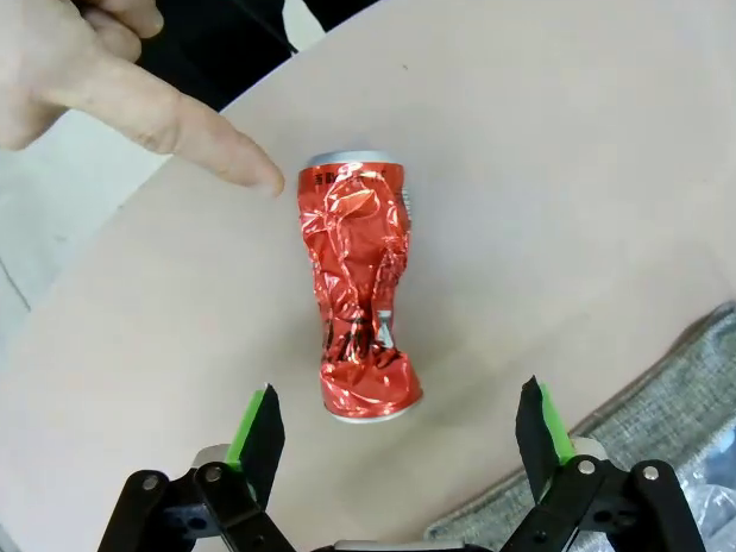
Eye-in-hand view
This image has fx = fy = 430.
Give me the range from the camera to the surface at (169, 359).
0.253 metres
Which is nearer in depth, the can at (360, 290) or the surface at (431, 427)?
the can at (360, 290)
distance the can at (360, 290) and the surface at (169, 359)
0.143 metres
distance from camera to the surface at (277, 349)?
0.246 metres
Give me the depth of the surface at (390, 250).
0.199 metres
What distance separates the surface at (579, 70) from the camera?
0.218 metres
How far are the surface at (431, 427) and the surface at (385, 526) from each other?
0.079 metres
